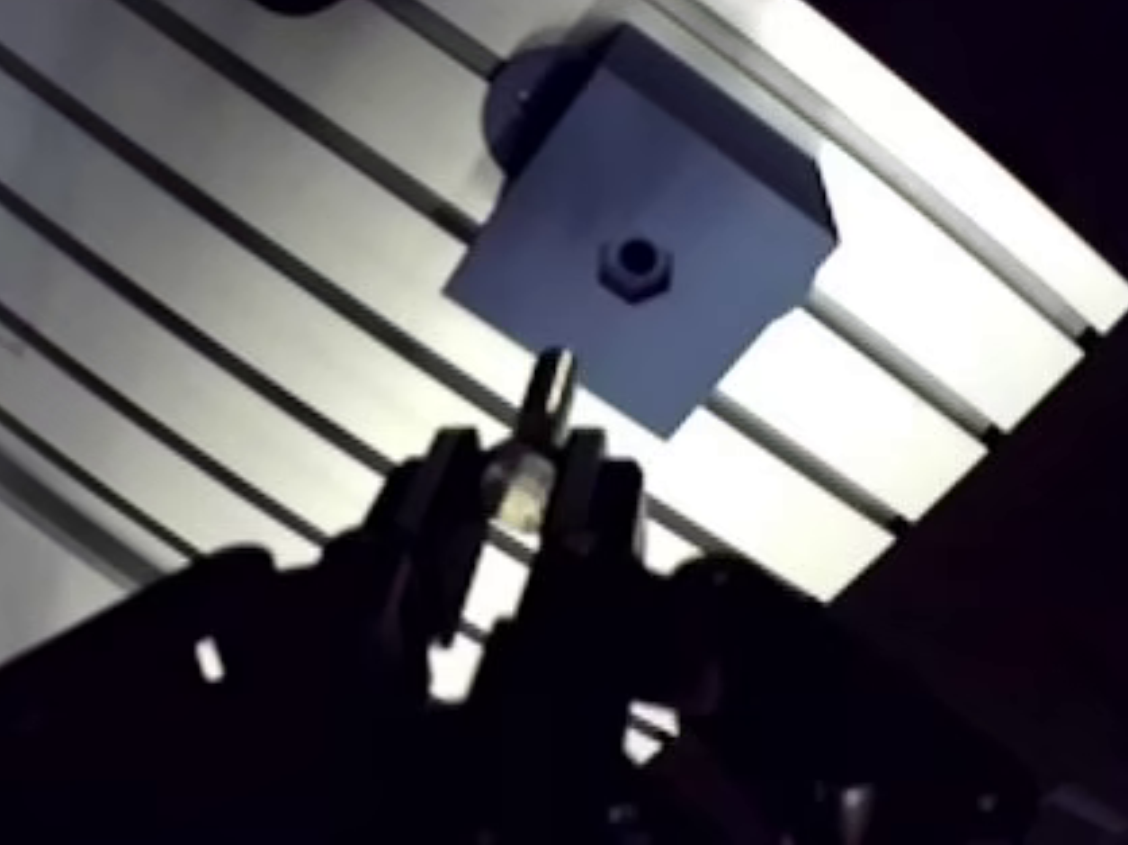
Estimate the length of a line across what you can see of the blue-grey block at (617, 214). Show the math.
Real span ≈ 7.4 cm
Edge pixels: (532, 155), (771, 322)
Span in pixels = √((771 − 532)² + (322 − 155)²) = 292 px
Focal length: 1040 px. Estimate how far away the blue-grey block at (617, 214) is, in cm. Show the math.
Distance from the camera = focal length × real span / span in pixels = 1040 × 7.4 / 292 = 26.4 cm
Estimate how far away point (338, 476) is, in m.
0.379
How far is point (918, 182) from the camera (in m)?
0.328
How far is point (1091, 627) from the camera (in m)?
1.655
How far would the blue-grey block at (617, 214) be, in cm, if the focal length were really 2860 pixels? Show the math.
Distance from the camera = focal length × real span / span in pixels = 2860 × 7.4 / 292 = 72.5 cm
